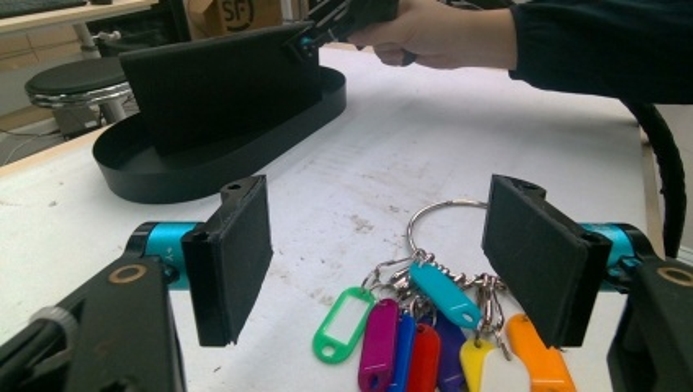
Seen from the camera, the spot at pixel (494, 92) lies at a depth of 18.2 inches.
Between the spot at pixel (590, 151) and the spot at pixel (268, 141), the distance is 12.0 inches.
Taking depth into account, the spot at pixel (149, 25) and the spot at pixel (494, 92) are 108.7 inches apart.
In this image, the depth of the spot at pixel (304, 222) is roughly 10.5 inches.
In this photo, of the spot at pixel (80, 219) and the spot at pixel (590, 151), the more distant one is the spot at pixel (590, 151).
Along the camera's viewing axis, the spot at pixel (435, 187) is 11.7 inches out.
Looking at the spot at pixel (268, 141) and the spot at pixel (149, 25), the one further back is the spot at pixel (149, 25).
